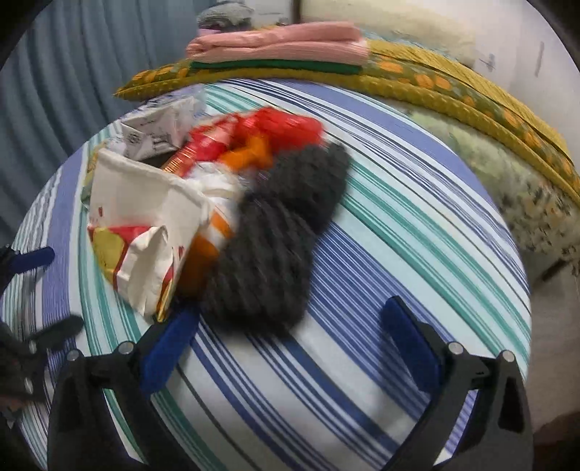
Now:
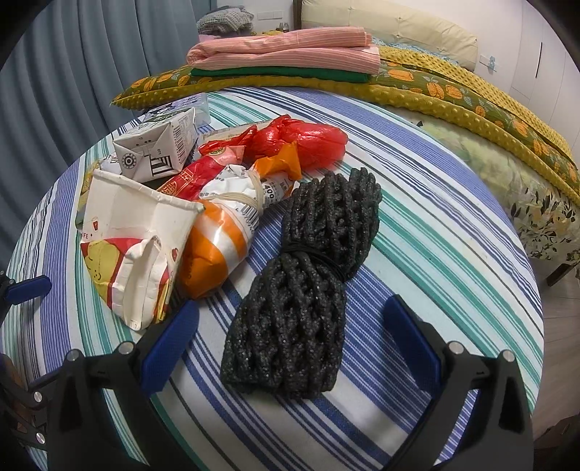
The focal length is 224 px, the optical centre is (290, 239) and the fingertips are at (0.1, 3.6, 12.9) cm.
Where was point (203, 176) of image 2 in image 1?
[198, 152]
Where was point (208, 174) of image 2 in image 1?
[202, 151]
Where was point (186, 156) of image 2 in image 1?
[183, 137]
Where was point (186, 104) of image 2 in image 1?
[184, 94]
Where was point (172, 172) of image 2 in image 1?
[172, 149]
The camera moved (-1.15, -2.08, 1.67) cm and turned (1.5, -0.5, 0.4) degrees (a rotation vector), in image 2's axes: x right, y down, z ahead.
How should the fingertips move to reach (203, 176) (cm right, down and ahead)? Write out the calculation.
Match in image 1: (198, 152)
Lens distortion: too large to triangulate
Depth ≈ 13.9 cm
Right of the camera ≈ -5.9 cm
Down from the camera ≈ -4.3 cm
Offset = (right, down, depth) − fingertips = (-5.9, -4.3, 13.9) − (0.1, 3.6, 12.9) = (-6.0, -7.9, 1.0) cm
Between the fingers? no
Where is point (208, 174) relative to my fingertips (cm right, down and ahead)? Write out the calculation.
Match in image 1: (202, 151)
Lens distortion: too large to triangulate
Depth ≈ 14.0 cm
Right of the camera ≈ -5.6 cm
Down from the camera ≈ -4.4 cm
Offset = (right, down, depth) − fingertips = (-5.6, -4.4, 14.0) − (0.1, 3.6, 12.9) = (-5.7, -8.0, 1.1) cm
Between the fingers? no
